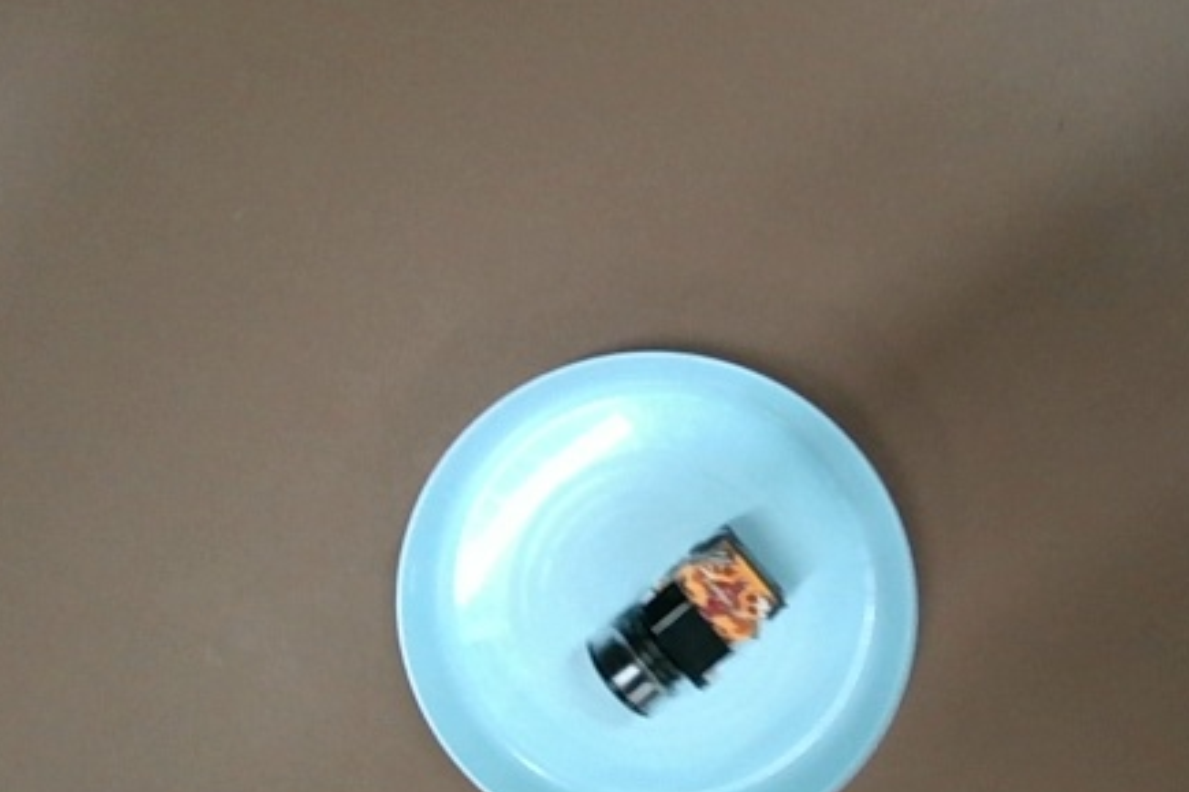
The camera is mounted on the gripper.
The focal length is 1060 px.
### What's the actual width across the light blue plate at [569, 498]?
186 millimeters or so.

